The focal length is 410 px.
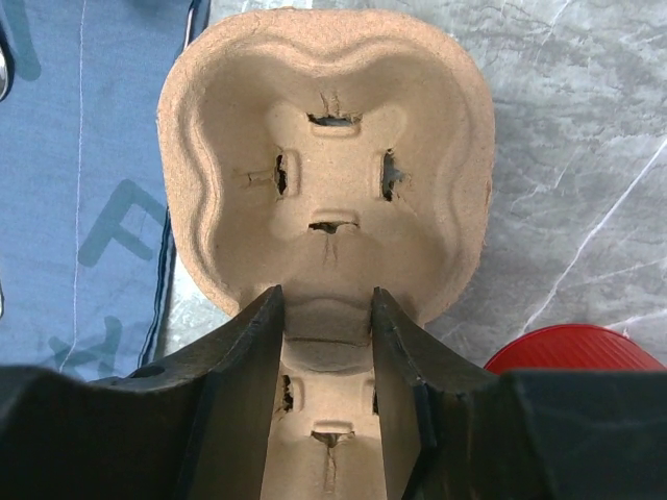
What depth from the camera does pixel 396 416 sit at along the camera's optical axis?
0.08 meters

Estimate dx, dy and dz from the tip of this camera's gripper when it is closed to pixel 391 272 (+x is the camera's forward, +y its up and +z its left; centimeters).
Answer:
(0.5, 0.9, -2.4)

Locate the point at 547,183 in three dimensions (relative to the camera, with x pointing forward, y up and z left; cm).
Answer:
(19.7, 3.1, -10.0)

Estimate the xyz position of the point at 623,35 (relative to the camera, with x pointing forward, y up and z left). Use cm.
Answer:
(17.8, 9.3, -12.4)

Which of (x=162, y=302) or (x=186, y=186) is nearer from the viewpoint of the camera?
(x=186, y=186)

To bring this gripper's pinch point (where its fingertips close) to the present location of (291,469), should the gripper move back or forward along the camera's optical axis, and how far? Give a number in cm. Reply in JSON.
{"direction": "forward", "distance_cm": 4.8}

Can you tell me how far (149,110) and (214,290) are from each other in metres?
0.10

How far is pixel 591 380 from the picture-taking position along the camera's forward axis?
0.03 metres

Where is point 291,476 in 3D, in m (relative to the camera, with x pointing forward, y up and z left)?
(0.195, -0.109, 0.024)

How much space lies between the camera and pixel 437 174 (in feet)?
0.43

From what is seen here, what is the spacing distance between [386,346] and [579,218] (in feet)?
0.50

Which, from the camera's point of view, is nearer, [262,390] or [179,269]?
[262,390]

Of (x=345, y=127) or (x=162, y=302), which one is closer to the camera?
(x=345, y=127)

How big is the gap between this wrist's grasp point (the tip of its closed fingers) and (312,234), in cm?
2.9

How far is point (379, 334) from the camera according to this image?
11.3 centimetres

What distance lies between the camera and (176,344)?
0.762 feet

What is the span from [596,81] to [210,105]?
0.555 feet

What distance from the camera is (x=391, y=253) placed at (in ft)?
0.52

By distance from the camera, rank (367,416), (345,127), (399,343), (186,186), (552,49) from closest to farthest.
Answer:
(399,343) → (186,186) → (345,127) → (552,49) → (367,416)

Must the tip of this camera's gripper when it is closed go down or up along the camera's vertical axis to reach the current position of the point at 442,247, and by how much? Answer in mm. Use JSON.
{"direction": "up", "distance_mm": 19}

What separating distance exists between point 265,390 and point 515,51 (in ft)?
0.57

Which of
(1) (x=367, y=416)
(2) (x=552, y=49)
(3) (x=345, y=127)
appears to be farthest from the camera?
(1) (x=367, y=416)

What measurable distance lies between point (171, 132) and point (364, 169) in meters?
0.07

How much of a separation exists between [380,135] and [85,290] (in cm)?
17.9

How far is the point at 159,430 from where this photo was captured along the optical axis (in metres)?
0.05

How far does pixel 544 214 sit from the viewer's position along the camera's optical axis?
0.20m

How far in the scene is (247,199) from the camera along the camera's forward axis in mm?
153
